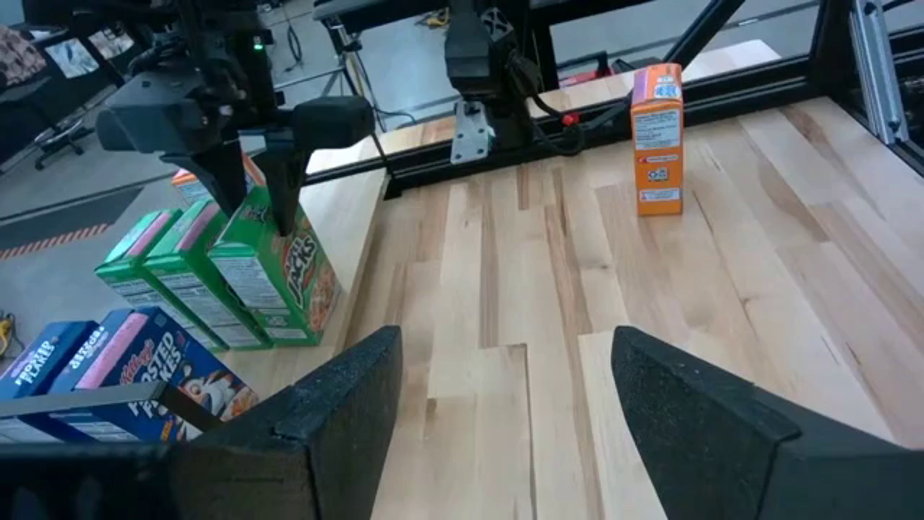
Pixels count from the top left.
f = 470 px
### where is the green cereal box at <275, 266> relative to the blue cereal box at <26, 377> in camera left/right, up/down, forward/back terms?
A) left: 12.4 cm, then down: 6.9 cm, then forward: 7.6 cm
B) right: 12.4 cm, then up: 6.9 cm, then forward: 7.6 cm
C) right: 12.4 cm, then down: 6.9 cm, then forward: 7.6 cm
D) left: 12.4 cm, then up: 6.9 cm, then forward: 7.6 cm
B

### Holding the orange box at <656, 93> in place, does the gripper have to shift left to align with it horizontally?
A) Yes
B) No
B

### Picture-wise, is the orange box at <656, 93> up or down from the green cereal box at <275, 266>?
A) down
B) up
B

